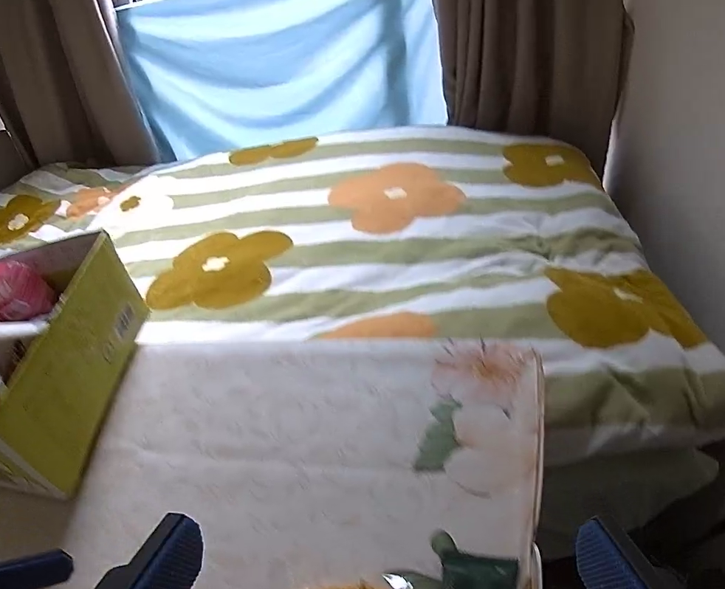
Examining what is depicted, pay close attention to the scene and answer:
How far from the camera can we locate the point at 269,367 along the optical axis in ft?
1.350

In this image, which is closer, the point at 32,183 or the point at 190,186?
the point at 190,186

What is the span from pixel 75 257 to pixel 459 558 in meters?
0.490

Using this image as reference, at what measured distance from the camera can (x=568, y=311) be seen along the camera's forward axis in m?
0.591

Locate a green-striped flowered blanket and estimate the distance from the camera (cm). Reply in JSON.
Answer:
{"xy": [385, 242], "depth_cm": 86.1}

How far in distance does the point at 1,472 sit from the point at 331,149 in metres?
1.062

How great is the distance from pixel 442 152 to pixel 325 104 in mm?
576

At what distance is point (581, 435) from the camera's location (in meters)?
0.483

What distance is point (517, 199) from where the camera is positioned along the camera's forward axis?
92.3 centimetres

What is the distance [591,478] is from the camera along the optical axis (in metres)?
0.501

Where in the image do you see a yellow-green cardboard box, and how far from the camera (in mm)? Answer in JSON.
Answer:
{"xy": [52, 368], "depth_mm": 318}

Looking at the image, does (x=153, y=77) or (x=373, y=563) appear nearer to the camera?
(x=373, y=563)

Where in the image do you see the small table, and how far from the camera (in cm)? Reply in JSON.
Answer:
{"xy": [275, 464], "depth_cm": 33.3}

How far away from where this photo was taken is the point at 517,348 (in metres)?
0.386

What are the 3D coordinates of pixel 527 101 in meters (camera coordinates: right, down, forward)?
(0.475, -0.605, 1.224)

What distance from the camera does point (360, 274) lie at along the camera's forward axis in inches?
31.72

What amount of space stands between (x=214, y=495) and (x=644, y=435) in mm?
484

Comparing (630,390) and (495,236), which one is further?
(495,236)

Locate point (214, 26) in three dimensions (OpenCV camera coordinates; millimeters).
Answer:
(-500, -946, 1302)

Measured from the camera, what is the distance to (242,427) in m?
0.364

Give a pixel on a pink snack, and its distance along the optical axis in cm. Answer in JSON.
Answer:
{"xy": [12, 290], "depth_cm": 40.5}
